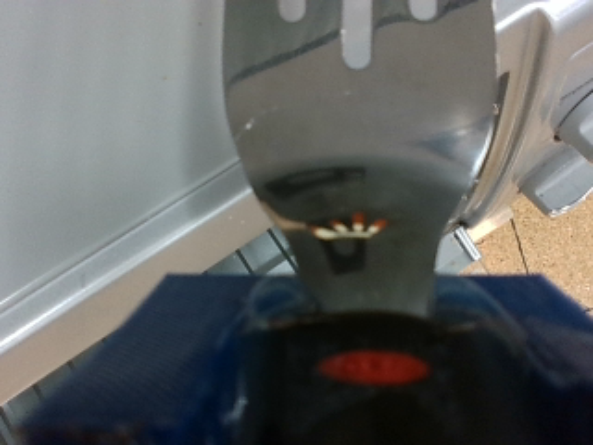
the depth at the point at [136, 125]? Roughly is fine.
About 16 centimeters.
the depth at the point at [49, 188]? Roughly is fine.
About 16 centimeters.
the depth at the point at [382, 139]? Roughly is fine.
About 10 centimeters.
the depth at the point at [15, 115]? Roughly is fine.
About 16 centimeters.
the depth at the point at [210, 267]? Roughly is fine.
About 18 centimeters.
the depth at the point at [312, 167]? Roughly is fine.
About 11 centimeters.
Depth to the point at [408, 154], please. Roughly is fine.
Somewhere near 10 centimeters.
What's the distance between the point at [408, 154] and the point at [49, 188]? Roughly is fine.
Approximately 10 centimeters.
